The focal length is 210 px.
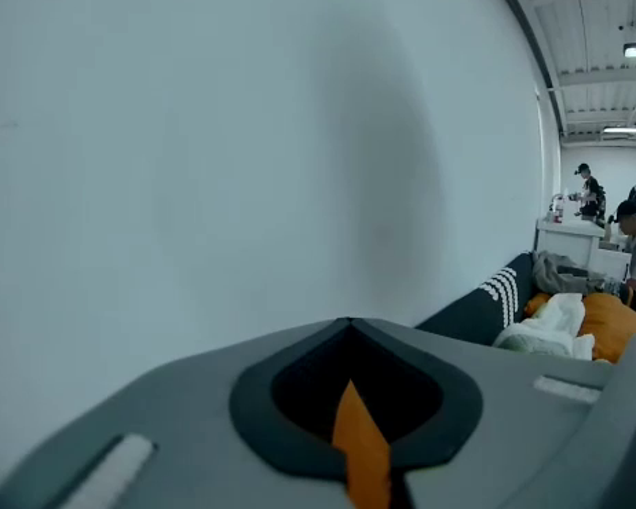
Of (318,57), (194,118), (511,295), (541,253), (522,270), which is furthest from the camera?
(541,253)

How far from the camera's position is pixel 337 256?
290mm

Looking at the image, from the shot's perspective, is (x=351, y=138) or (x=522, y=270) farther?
(x=522, y=270)

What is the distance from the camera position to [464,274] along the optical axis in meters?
0.487

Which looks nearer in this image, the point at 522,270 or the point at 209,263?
the point at 209,263

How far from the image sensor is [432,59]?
28.2 centimetres

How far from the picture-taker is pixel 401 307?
0.380 meters

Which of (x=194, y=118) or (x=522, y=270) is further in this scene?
(x=522, y=270)

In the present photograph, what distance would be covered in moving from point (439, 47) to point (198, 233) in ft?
2.012

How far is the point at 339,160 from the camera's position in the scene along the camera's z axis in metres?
0.256

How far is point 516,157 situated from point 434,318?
2.808 ft

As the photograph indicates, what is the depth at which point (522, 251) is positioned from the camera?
0.827 metres

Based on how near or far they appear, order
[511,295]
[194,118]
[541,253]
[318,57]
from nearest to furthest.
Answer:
[194,118]
[318,57]
[511,295]
[541,253]

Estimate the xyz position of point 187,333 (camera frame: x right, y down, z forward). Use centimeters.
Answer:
(-15.0, 9.4, 22.4)

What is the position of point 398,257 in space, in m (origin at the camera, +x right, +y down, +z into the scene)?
(0.140, 0.009, 0.347)

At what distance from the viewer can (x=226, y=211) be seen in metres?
0.214

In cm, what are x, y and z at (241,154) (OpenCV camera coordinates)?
(-8.6, -10.5, 20.5)

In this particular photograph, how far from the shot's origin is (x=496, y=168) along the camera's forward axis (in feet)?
1.624

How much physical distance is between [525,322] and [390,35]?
34.73 inches

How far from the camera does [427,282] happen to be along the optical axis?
0.405m

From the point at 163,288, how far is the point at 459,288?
2.009 feet

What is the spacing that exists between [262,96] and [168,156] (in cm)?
12.0

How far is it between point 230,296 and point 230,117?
0.649ft
